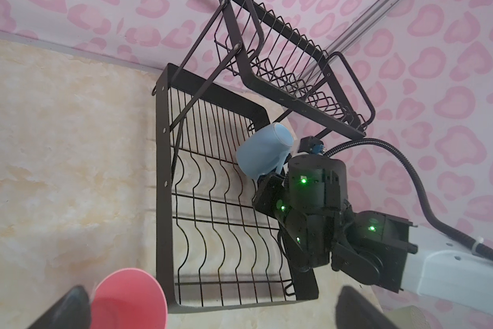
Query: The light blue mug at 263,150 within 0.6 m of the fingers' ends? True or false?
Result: true
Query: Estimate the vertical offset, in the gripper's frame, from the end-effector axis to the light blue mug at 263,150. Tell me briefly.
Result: Move the gripper 0.154 m down.
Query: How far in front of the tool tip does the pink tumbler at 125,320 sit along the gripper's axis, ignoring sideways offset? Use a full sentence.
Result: The forward distance from the fingertips along the approach axis to the pink tumbler at 125,320 is 0.131 m.
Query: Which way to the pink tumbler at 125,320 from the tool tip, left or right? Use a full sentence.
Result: The pink tumbler at 125,320 is positioned to the gripper's left.
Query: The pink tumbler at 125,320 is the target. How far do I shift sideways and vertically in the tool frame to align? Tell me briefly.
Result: Go 0.101 m left and 0.220 m down.
